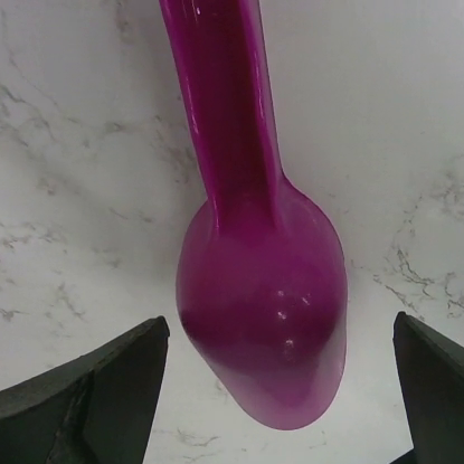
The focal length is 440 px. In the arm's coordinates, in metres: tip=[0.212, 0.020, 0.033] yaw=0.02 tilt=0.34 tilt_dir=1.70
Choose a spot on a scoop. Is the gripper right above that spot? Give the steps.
Scoop: at (261, 282)
Spot straight below the gripper: (278, 324)
Error right in the image: about -0.003 m
Error up in the image: about 0.025 m
Image right, in the arm's axes = (cos(yaw), sin(yaw)) = (cos(0.02), sin(0.02)) = (1.000, 0.020)
Image up, in the arm's axes = (-sin(yaw), cos(yaw)) = (-0.020, 1.000)
Move = error right * image right + error up * image up = -0.003 * (1.000, 0.020) + 0.025 * (-0.020, 1.000) = (-0.004, 0.025) m
New position = tip + move = (0.212, 0.020) + (-0.004, 0.025) = (0.208, 0.045) m
Length of the move = sqrt((-0.004)^2 + 0.025^2) = 0.025 m
Lined up (within 0.02 m)? 0.025 >= 0.02, so no
